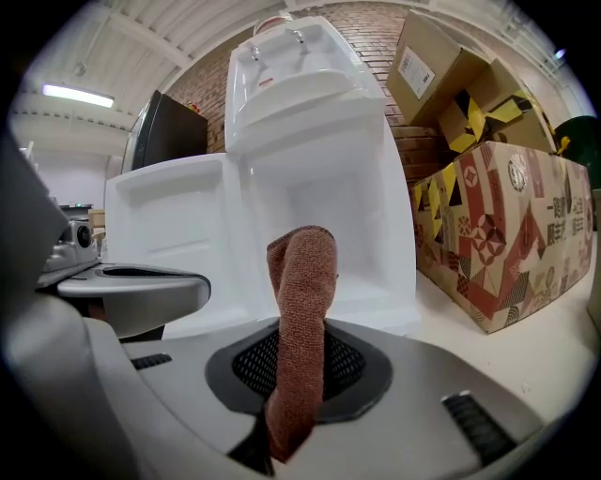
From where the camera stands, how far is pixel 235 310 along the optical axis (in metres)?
0.277

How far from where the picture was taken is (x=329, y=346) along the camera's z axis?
7.6 cm

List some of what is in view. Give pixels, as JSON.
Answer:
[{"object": "brown cloth", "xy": [300, 301]}]

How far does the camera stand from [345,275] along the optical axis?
1.262 ft

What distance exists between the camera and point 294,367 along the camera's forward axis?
0.234 feet

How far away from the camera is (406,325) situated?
0.176 m

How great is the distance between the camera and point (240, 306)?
27.9 cm

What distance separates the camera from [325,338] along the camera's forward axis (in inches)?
3.14
